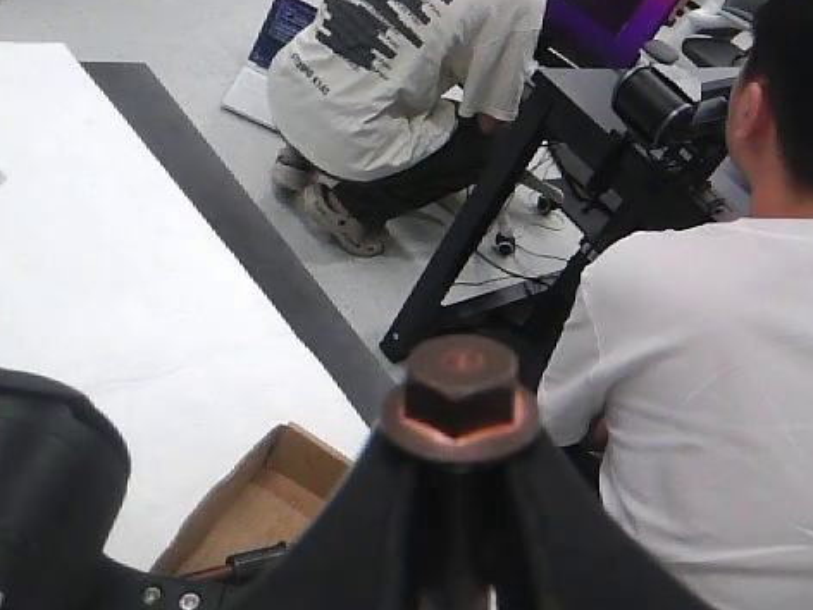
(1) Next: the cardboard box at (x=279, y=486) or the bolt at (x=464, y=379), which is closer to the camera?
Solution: bolt
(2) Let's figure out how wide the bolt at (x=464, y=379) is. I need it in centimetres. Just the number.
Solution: 1.3
